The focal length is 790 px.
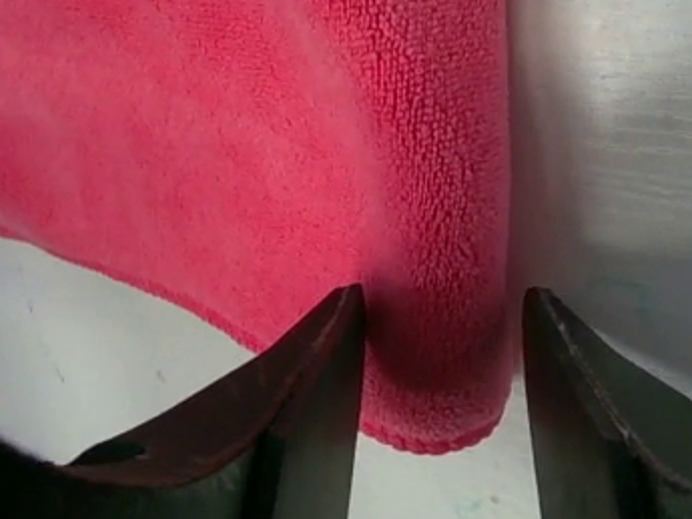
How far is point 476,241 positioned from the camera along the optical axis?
0.13 meters

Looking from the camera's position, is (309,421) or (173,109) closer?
(309,421)

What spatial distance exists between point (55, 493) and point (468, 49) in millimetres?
96

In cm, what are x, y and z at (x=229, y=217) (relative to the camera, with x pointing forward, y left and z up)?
(19.4, 2.7, 1.0)

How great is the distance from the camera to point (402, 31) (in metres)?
0.12

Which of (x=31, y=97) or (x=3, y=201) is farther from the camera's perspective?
(x=3, y=201)

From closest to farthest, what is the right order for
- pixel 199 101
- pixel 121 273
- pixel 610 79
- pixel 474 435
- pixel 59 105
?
pixel 610 79 < pixel 474 435 < pixel 199 101 < pixel 59 105 < pixel 121 273

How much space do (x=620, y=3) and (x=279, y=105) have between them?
0.07 meters

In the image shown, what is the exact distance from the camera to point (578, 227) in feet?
0.45

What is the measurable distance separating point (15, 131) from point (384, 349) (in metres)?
0.16

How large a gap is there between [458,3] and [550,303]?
0.170ft

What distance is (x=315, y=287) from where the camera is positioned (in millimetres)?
178

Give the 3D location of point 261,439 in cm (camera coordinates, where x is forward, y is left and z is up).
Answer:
(8.2, 0.8, -1.8)

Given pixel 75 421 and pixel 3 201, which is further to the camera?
pixel 75 421

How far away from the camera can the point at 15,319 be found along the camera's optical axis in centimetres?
37.8

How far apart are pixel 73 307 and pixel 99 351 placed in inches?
0.78

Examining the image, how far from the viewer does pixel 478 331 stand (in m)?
0.14

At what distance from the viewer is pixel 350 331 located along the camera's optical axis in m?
0.13

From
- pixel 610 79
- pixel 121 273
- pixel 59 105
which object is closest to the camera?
pixel 610 79

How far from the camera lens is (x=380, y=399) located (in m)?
0.16

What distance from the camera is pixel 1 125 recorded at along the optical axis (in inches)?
10.00

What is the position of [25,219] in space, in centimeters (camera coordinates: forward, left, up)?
(27.3, 10.4, 1.4)

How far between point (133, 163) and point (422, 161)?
0.365 feet
